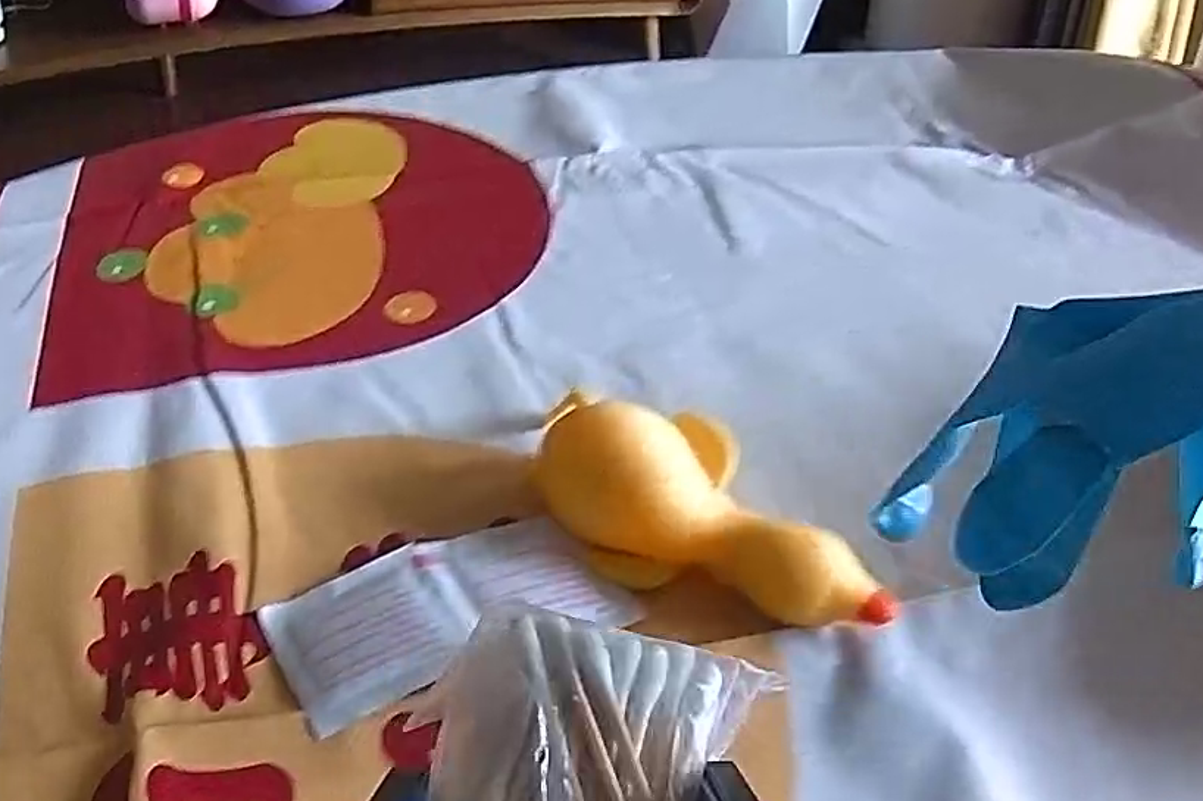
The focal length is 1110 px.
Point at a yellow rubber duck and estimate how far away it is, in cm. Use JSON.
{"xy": [625, 475], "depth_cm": 29.7}
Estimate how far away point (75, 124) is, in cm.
147.7
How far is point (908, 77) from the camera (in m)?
0.588
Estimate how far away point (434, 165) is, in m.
0.475
